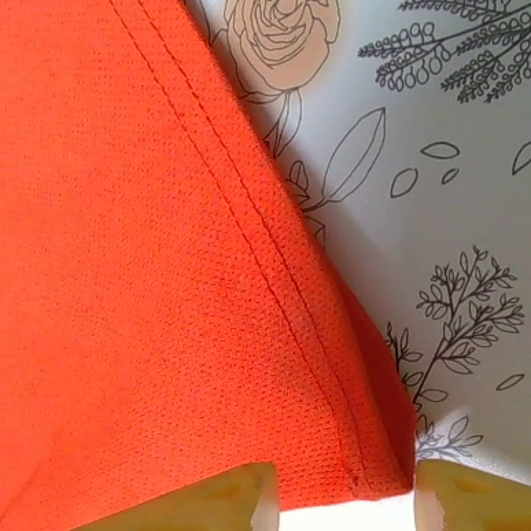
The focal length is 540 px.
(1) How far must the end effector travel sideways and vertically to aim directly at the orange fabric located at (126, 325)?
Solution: left: 5 centimeters, up: 1 centimeter
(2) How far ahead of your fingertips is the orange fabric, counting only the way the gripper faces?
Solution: ~5 centimeters
